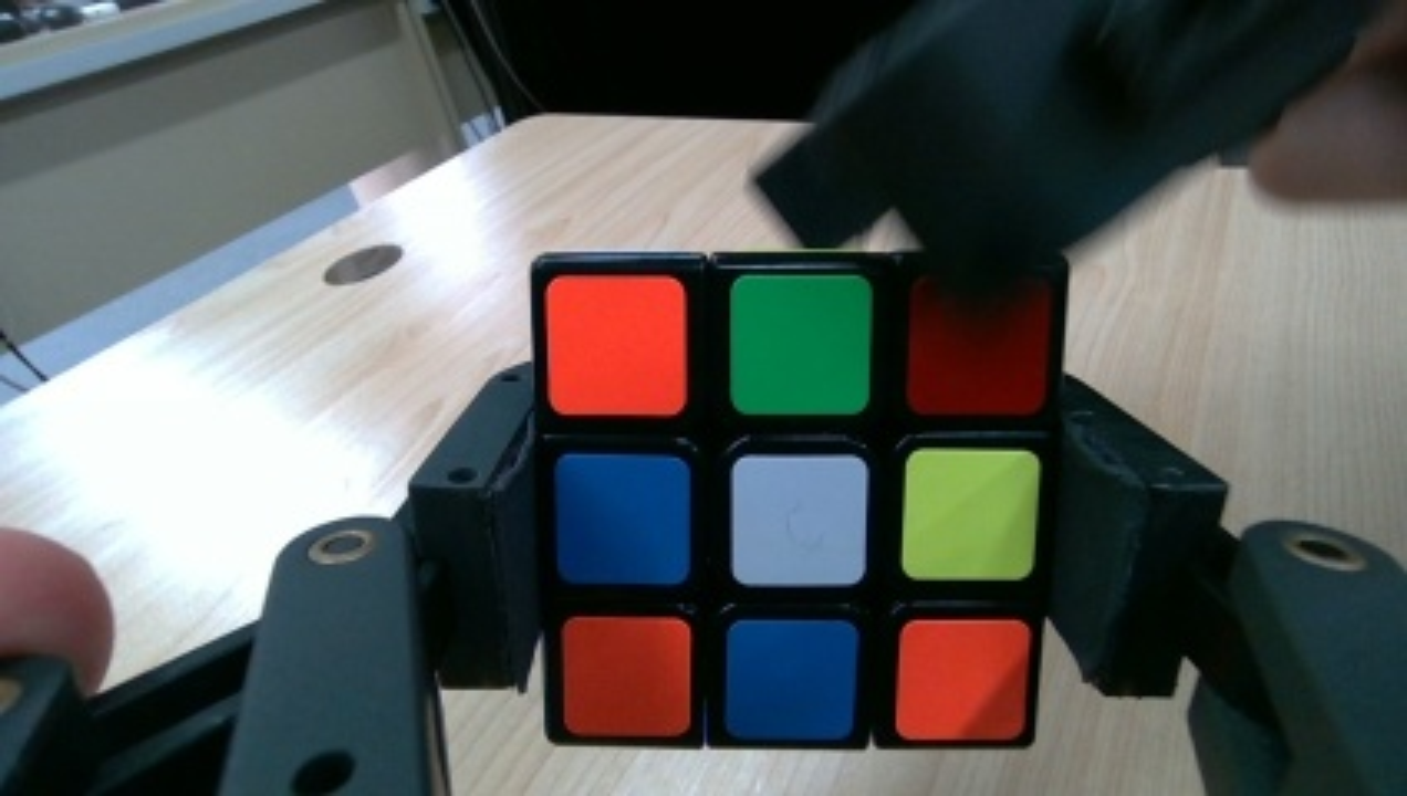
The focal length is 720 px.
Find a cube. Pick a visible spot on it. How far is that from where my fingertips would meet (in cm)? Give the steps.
Where the fingertips would meet: pixel (767, 411), depth ≈ 11.2 cm
Cube: pixel (798, 499), depth ≈ 8.1 cm
Forward = object depth − fingertip depth = 8.1 − 11.2 = -3.1 cm
Right of the fingertips ≈ 0.1 cm
Down from the fingertips ≈ 0.9 cm
Distance = √(forward² + right² + down²) = √((-3.1)² + 0.1² + 0.9²) = 3.2 cm
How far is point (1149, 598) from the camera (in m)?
0.067
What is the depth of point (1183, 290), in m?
0.285
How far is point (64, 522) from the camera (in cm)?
28.8
